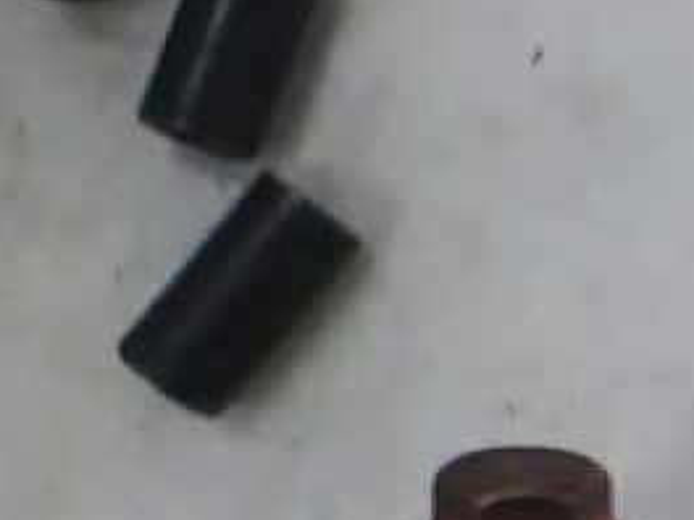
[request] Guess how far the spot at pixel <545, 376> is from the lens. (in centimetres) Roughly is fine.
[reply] ~18 centimetres
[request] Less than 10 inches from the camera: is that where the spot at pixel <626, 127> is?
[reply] yes
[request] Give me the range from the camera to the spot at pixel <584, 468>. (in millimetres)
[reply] ~106 millimetres
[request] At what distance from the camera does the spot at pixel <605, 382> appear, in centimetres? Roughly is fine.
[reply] ~18 centimetres
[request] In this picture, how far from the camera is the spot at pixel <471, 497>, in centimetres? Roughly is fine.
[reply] ~10 centimetres
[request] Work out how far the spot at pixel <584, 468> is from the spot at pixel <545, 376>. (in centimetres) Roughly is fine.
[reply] ~8 centimetres
